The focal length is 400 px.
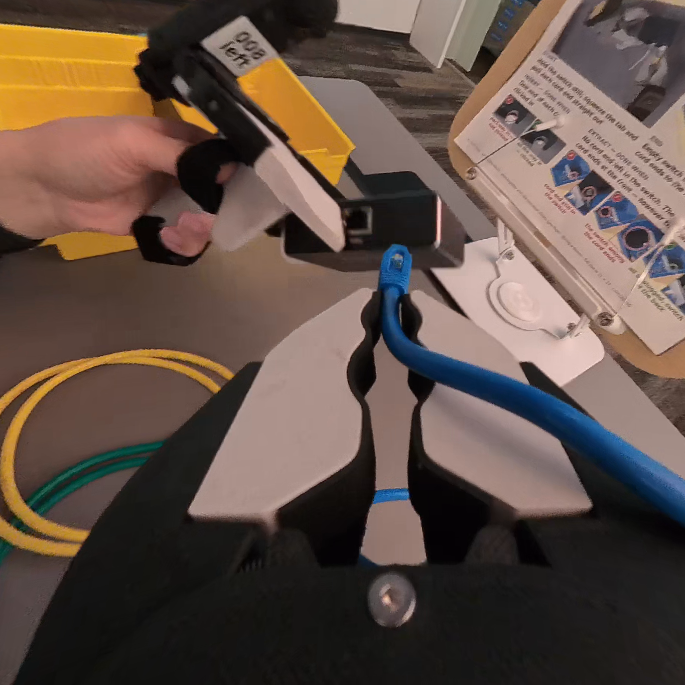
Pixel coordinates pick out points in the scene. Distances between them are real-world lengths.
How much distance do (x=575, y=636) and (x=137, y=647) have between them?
0.165 ft

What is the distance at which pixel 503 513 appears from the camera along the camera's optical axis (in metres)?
0.063

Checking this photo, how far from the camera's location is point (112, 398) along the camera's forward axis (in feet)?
1.104

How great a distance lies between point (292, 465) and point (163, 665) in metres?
0.030

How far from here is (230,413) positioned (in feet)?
0.285

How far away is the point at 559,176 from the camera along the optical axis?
33.3 cm

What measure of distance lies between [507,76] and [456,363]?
0.410 metres

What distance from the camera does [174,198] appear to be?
0.863 feet

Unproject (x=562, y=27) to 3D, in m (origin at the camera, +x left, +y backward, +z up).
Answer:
(-0.198, -0.319, 0.282)

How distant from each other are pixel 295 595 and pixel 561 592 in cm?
3.3

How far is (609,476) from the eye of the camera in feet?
0.211

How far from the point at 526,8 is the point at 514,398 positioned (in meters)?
3.923

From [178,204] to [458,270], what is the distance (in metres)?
0.351

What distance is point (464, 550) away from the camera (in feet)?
1.018

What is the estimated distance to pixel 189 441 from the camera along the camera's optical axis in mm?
82

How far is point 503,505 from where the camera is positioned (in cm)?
6.4

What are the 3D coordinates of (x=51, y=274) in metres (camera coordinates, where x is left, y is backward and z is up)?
(0.244, -0.383, 0.061)

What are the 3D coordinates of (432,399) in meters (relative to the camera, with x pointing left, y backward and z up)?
(-0.020, -0.085, -0.012)
